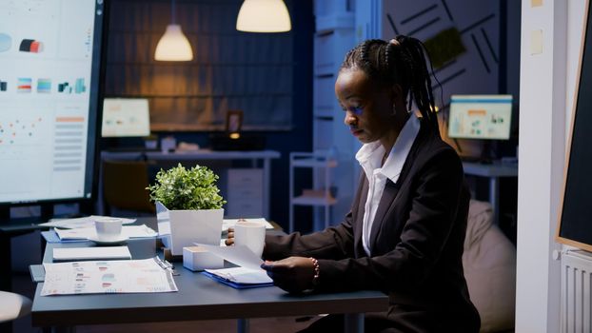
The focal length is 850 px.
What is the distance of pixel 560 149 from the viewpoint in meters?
3.05

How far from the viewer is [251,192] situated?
273 inches

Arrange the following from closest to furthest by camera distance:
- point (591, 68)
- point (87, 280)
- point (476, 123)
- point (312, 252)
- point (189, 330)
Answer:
1. point (87, 280)
2. point (312, 252)
3. point (591, 68)
4. point (189, 330)
5. point (476, 123)

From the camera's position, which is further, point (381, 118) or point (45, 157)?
point (45, 157)

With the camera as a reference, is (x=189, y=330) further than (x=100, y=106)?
Yes

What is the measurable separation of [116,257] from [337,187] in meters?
5.05

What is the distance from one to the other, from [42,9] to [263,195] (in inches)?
161

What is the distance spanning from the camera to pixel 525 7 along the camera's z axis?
3193mm

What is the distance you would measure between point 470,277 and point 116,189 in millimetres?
2826

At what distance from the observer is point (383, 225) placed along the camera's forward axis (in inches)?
81.5

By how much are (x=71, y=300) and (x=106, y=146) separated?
19.4 ft

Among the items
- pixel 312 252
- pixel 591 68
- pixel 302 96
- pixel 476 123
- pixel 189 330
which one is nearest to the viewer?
pixel 312 252

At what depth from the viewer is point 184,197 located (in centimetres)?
212

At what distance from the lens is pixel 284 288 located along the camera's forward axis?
1.78m

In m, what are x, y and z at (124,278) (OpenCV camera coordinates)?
(-0.38, 0.25, 1.90)

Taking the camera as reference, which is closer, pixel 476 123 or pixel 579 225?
pixel 579 225

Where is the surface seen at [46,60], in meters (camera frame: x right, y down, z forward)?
(-0.88, -0.37, 3.02)

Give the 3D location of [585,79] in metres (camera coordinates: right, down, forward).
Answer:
(0.95, -0.29, 2.80)

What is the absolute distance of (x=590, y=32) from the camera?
2775mm

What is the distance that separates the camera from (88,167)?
3174 mm

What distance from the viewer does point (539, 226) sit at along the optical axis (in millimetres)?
3154

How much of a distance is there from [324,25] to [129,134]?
1869mm
